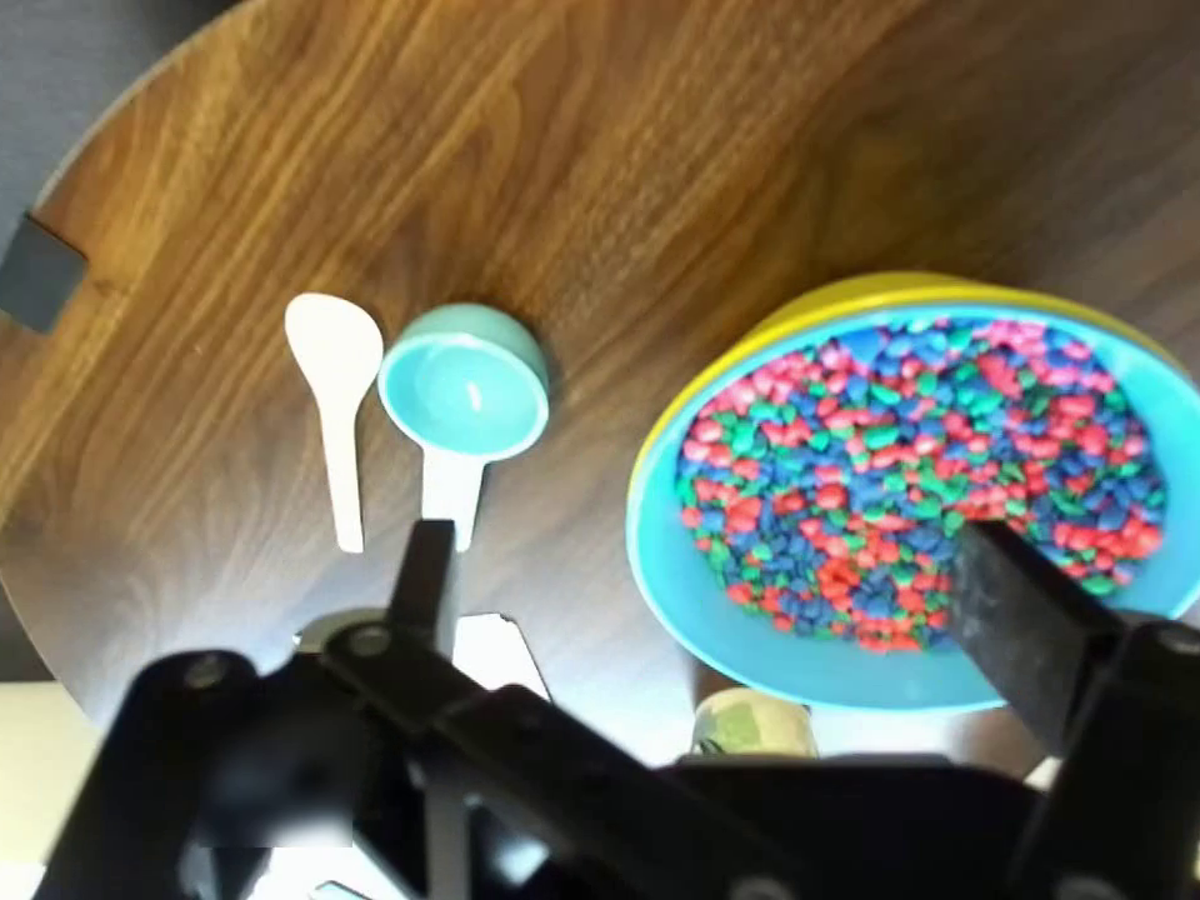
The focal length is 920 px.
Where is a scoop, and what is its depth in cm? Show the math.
Pixel: (464, 383)
Edges: (382, 367), (516, 454)
Apparent span = √((516 - 382)² + (454 - 367)²) = 160 px
True span ≈ 5.9 cm
Distance = focal length · true span / apparent span = 920 · 5.9 / 160 = 33.9 cm
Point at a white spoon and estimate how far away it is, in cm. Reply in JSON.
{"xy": [336, 339], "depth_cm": 35.0}
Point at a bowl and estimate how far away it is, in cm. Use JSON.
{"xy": [825, 673], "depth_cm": 34.8}
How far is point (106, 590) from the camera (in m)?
0.491
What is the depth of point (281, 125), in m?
0.308
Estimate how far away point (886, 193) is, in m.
0.291
